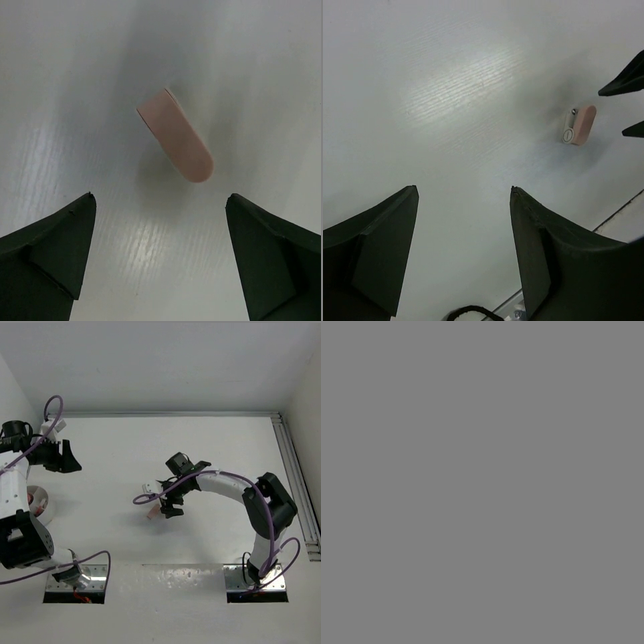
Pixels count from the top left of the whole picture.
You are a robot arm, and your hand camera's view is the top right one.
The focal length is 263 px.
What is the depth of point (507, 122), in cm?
39.6
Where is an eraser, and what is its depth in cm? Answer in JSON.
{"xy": [578, 125], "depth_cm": 40.8}
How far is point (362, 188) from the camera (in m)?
0.331
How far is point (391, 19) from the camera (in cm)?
32.8
